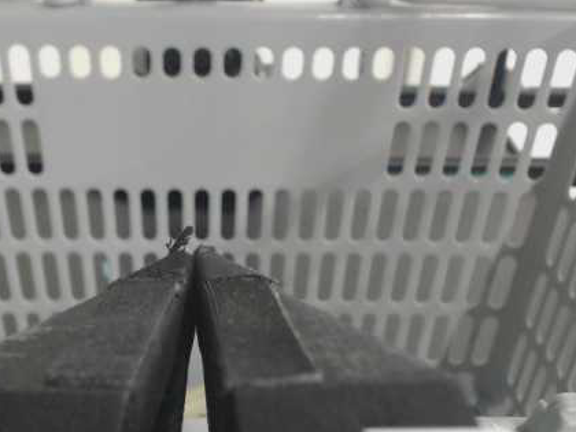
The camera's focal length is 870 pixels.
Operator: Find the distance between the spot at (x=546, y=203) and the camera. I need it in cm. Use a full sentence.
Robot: Relative to the camera, the spot at (x=546, y=203) sits at a depth of 53.3 cm.
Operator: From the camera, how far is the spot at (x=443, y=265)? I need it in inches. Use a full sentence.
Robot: The depth of the spot at (x=443, y=265) is 22.0 in.
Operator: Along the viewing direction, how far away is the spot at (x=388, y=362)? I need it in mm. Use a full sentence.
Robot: The range from the camera to the spot at (x=388, y=362) is 92 mm.
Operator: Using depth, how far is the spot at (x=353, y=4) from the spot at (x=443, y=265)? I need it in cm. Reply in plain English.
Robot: Straight-line distance, the spot at (x=353, y=4) to the spot at (x=443, y=265): 18.6 cm.
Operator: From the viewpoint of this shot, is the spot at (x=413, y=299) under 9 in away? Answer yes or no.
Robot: no
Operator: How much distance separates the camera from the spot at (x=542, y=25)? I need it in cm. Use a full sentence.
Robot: Looking through the camera, the spot at (x=542, y=25) is about 45.7 cm away.
